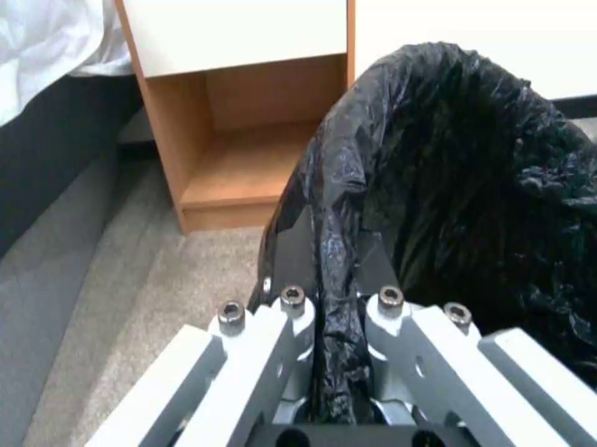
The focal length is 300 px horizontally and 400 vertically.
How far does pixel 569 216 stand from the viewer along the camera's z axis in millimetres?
179

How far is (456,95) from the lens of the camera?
169 millimetres

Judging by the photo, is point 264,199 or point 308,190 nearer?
point 308,190

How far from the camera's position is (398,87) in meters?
0.145

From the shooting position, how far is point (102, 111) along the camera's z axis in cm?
57.6

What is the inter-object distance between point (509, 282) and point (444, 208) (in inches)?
2.40

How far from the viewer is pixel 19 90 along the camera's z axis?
35.1cm

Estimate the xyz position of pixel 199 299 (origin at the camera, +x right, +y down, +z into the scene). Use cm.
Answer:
(-18.9, 10.3, 56.9)

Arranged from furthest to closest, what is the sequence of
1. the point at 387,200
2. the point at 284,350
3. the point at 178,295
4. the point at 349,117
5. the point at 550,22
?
1. the point at 550,22
2. the point at 178,295
3. the point at 387,200
4. the point at 349,117
5. the point at 284,350

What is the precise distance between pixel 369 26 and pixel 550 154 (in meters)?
0.705

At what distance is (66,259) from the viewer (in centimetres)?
57.0

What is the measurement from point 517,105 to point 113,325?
2.049ft

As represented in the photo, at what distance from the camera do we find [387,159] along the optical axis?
0.171 meters

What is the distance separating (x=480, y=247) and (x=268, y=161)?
579mm

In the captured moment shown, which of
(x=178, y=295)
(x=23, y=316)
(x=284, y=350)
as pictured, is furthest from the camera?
(x=178, y=295)

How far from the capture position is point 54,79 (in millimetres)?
396

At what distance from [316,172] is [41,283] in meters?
0.567

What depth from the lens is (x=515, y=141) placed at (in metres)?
0.182

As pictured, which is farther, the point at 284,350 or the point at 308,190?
the point at 308,190

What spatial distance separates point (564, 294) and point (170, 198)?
2.640 feet

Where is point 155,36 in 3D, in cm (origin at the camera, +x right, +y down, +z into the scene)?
(-24.2, -23.7, 50.4)

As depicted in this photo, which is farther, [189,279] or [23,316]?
[189,279]

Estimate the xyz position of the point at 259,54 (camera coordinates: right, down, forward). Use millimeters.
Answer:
(-69, -219, 513)
